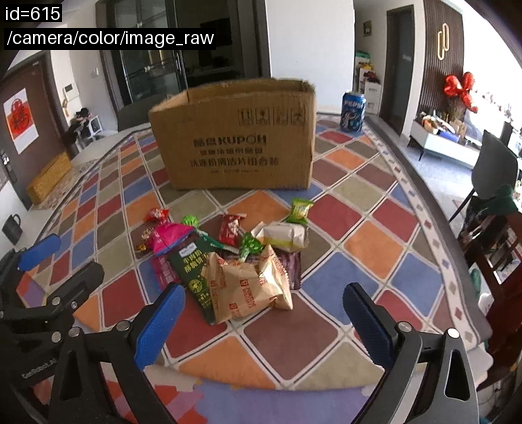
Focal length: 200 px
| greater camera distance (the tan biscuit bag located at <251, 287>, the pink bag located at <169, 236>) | The pink bag. |
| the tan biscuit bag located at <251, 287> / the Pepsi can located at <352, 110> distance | 0.486 m. |
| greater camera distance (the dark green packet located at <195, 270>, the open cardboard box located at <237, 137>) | The open cardboard box. |
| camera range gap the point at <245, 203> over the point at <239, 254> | 0.067 m. |
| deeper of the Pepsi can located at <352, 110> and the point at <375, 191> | The Pepsi can located at <352, 110>. |
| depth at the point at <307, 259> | 0.227 m. |
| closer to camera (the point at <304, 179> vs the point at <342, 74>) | The point at <304, 179>. |
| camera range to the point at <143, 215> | 0.300 m. |
